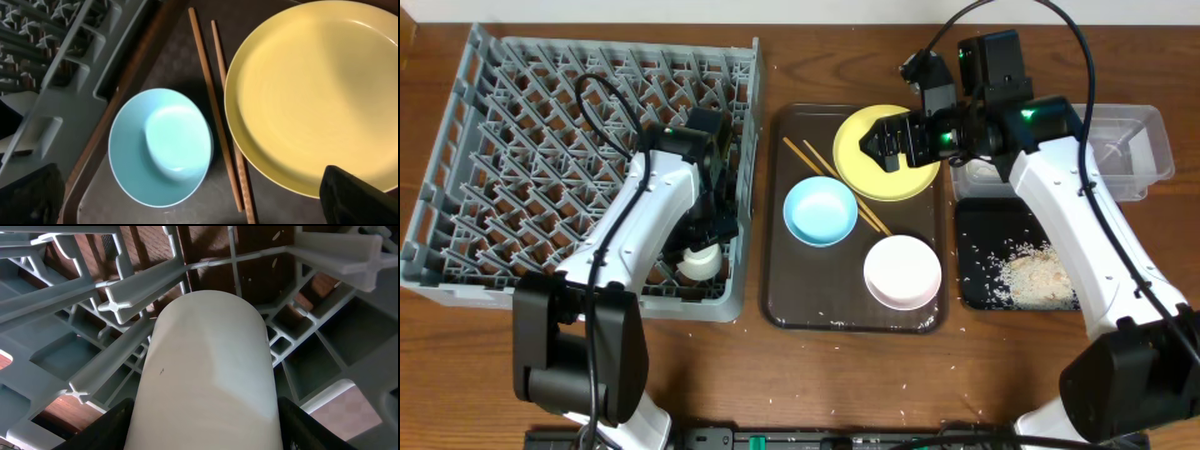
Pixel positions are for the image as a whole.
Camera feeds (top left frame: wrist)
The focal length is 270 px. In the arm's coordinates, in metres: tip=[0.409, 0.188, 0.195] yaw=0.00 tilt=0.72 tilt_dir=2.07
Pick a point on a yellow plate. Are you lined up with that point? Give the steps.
Yellow plate: pixel (339, 92)
Spot straight below the gripper: (262, 158)
Gap right in the picture: about 0.076 m
Gap up in the picture: about 0.065 m
Picture right, in the arm's axes = (cos(yaw), sin(yaw)) = (cos(0.00), sin(0.00)) = (1.000, 0.000)
Picture up, in the arm's axes = (-sin(yaw), cos(yaw)) = (0.000, 1.000)
Move = gap right * picture right + gap up * picture up = 0.076 * (1.000, 0.000) + 0.065 * (0.000, 1.000) = (0.076, 0.065) m
Target = tip + move = (0.409, 0.188) + (0.076, 0.065) = (0.485, 0.253) m
Distance to move = sqrt(0.076^2 + 0.065^2) = 0.100 m
Lined up (within 0.02 m)? 0.100 >= 0.02, so no
